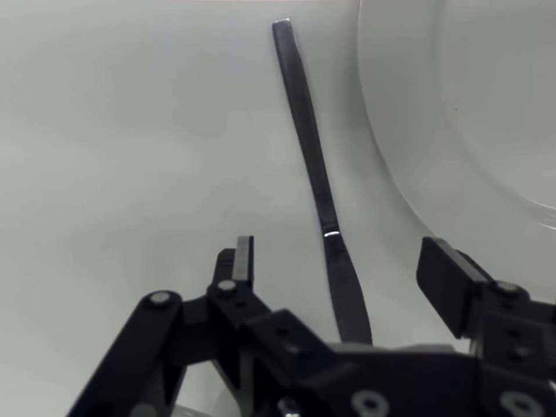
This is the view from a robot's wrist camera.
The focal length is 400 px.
(1) depth from camera for point [6, 139]
Solution: approximately 20.3 centimetres
(2) What's the distance from my viewpoint to point [434, 97]?
Solution: approximately 20.3 centimetres
(3) Estimate the camera's range to point [475, 202].
Solution: approximately 20.5 centimetres
(4) How far apart, point to point, are point [143, 237] and point [475, 202]?
Solution: approximately 17.2 centimetres
(5) Tell me how far into the scene point [70, 122] sits, measured from the camera.
Solution: approximately 20.5 centimetres
(6) What's the range from the camera to point [467, 54]?
Solution: approximately 20.8 centimetres
(7) If I'm looking through this camera, how far away is point [531, 293]?
Solution: approximately 20.6 centimetres
(8) Camera-to-point [143, 237] range?
Solution: approximately 20.8 centimetres
